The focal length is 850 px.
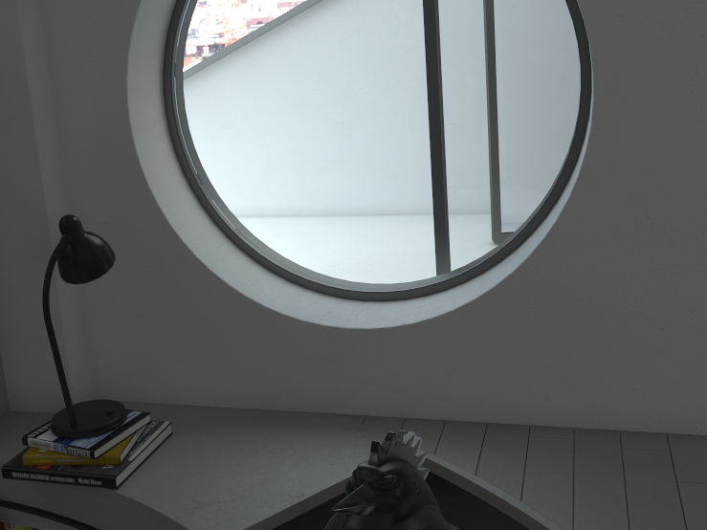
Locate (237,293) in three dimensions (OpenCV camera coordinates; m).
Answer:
(-0.39, 0.09, 2.83)

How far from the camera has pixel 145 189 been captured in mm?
2818

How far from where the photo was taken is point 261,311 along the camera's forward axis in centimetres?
283

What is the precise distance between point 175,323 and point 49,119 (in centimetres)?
82

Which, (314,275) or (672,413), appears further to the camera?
(314,275)

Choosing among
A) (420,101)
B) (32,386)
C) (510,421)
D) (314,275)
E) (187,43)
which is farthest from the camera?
(187,43)

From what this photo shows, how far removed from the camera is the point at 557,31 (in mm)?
46828

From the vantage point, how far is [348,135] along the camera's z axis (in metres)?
22.9

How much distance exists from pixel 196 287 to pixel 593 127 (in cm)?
137

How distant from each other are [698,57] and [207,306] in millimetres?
1691

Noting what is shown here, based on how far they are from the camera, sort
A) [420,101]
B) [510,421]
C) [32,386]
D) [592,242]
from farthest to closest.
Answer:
[420,101] → [32,386] → [510,421] → [592,242]

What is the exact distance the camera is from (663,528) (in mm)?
2129

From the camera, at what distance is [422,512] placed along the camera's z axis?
1.84 m

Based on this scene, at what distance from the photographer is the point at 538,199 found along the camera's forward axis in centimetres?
4834

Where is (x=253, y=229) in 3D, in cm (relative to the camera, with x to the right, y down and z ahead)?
(-272, -97, 2283)

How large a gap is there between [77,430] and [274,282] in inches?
32.9

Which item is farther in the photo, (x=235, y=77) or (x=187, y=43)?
(x=187, y=43)

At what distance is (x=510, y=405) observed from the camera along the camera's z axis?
270 centimetres

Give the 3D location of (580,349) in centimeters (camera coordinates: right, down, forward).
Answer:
(68, 25, 259)

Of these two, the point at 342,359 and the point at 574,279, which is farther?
the point at 342,359

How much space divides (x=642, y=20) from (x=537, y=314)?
0.89m

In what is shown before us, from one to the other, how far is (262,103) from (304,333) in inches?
815

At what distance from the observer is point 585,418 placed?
2.65 m
